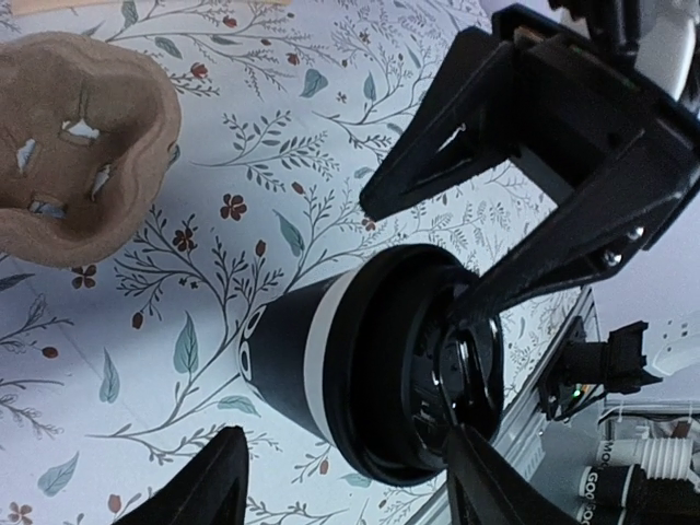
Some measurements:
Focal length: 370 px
Operator: In this picture, how far from the camera is pixel (236, 401)? Measure in millimetres.
Robot: 192
Operator: Which has the larger depth value, pixel (92, 242) or the carrier at (77, 153)?
Robot: carrier at (77, 153)
Operator: Looking at this photo, what's the depth of pixel (321, 220)? Measure in millimetres.
Robot: 247
Operator: Pixel (424, 37) — depth? Measure in millimetres.
Robot: 373
Operator: what depth is pixel (486, 512) at
Measure in millimetres.
Robot: 63
